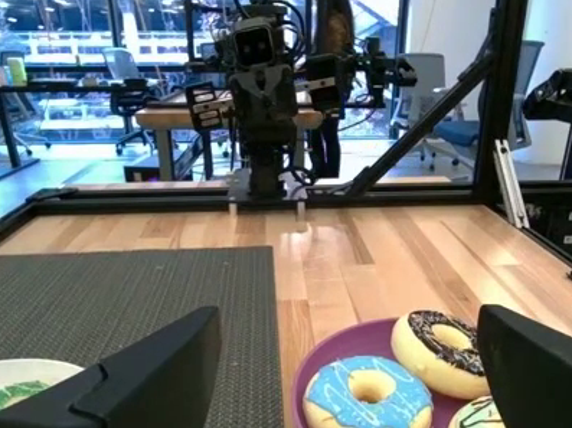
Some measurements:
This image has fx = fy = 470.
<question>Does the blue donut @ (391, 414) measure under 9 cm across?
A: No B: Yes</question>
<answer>B</answer>
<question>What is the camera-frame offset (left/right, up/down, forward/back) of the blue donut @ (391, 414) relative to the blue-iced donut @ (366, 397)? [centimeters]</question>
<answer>1.2 cm to the right, 0.4 cm down, 2.0 cm back.</answer>
